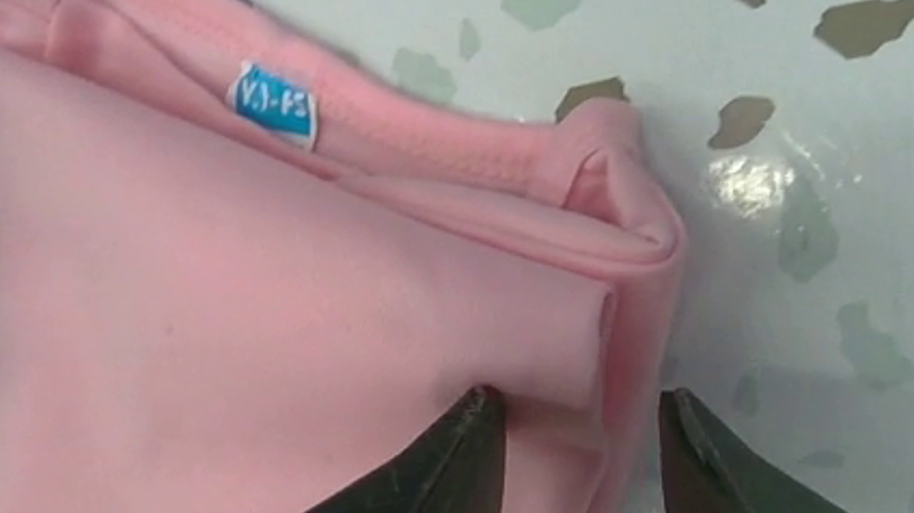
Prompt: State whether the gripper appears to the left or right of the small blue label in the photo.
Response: right

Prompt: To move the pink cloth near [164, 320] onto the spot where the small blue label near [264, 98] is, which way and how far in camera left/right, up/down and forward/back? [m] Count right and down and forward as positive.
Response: (0.009, -0.051, 0.027)

